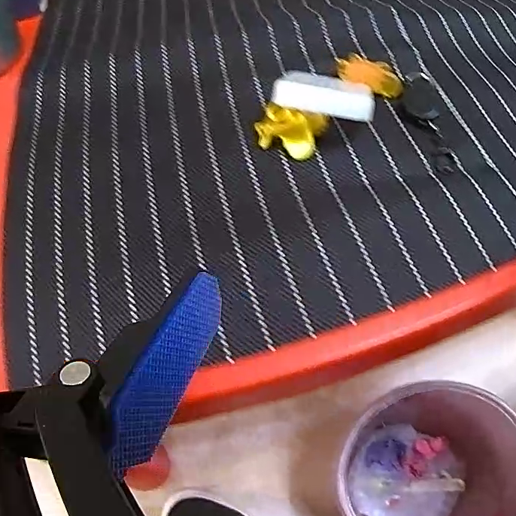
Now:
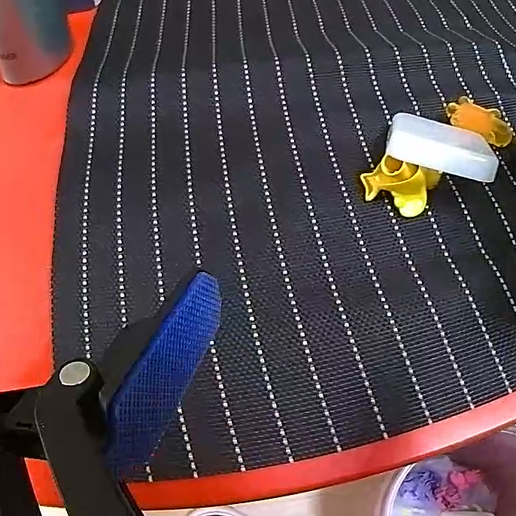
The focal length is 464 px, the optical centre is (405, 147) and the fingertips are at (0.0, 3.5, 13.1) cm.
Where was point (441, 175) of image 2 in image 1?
[326, 119]
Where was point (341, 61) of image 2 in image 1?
[246, 35]
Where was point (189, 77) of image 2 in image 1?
[118, 62]
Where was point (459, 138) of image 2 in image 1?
[343, 88]
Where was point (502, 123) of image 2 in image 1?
[390, 75]
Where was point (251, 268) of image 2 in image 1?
[164, 216]
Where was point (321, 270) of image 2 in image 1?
[222, 211]
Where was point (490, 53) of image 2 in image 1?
[388, 19]
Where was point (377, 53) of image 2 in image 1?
[279, 26]
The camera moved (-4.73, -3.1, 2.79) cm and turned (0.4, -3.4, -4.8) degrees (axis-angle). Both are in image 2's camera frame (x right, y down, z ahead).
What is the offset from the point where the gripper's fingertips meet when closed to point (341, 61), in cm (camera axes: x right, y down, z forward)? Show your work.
Same point in image 1: (246, 35)
Lens distortion: too large to triangulate
Estimated depth ≈ 29.3 cm
Right of the camera ≈ -4.1 cm
Down from the camera ≈ -5.6 cm
Offset = (right, down, depth) - fingertips = (-4.1, -5.6, 29.3) - (0.0, 3.5, 13.1) = (-4.1, -9.1, 16.2) cm
Would the fingertips close on that exact spot? no
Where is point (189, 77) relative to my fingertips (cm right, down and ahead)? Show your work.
Same point in image 1: (118, 62)
Lens distortion: too large to triangulate
Estimated depth ≈ 26.2 cm
Right of the camera ≈ -13.4 cm
Down from the camera ≈ -4.4 cm
Offset = (right, down, depth) - fingertips = (-13.4, -4.4, 26.2) - (0.0, 3.5, 13.1) = (-13.4, -7.9, 13.1) cm
Would the fingertips close on that exact spot? no
